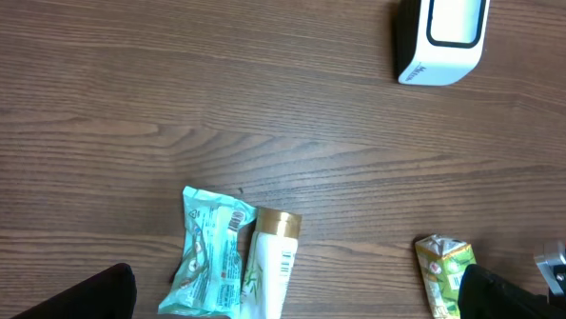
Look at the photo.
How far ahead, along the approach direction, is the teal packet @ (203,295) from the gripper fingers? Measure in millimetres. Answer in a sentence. The forward offset of the teal packet @ (203,295) from the gripper's fingertips along the approach axis is 148 mm.
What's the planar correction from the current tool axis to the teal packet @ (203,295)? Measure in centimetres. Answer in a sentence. The alignment correction needed for the teal packet @ (203,295) in gripper coordinates is 8.8 cm to the left and 17.1 cm down.
